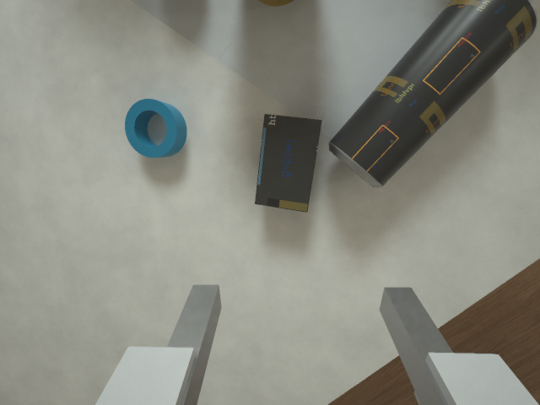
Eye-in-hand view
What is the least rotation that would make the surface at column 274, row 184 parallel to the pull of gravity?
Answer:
90 degrees.
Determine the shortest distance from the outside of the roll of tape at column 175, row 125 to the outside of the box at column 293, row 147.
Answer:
8 centimeters.
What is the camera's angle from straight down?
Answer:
16 degrees.
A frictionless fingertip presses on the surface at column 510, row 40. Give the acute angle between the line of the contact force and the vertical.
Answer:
34 degrees.
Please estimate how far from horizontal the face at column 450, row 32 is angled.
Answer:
35 degrees.
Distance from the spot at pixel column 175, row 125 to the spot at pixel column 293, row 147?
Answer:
11 centimeters.
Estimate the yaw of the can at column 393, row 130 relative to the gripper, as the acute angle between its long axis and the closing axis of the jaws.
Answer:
50 degrees.
